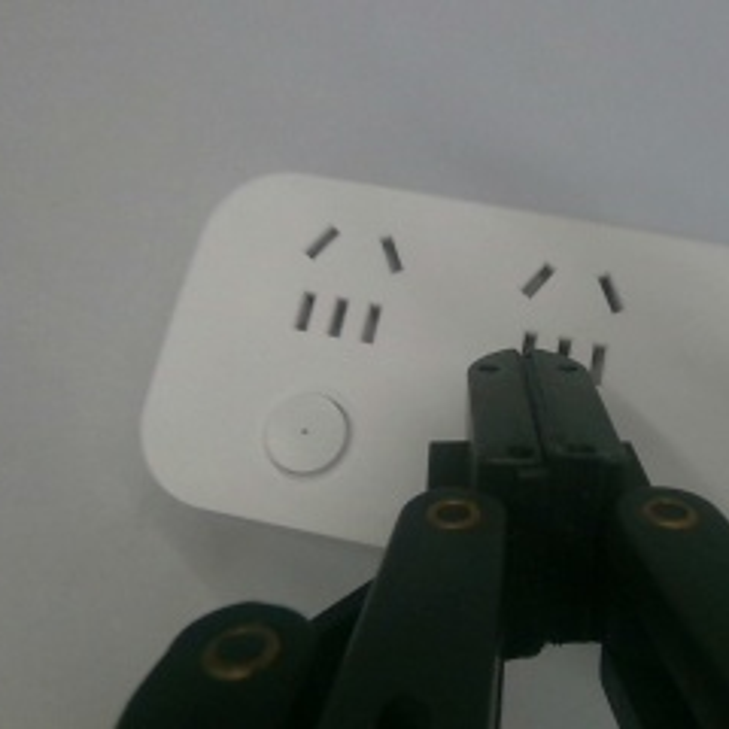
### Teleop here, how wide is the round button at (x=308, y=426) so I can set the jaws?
0.014 meters

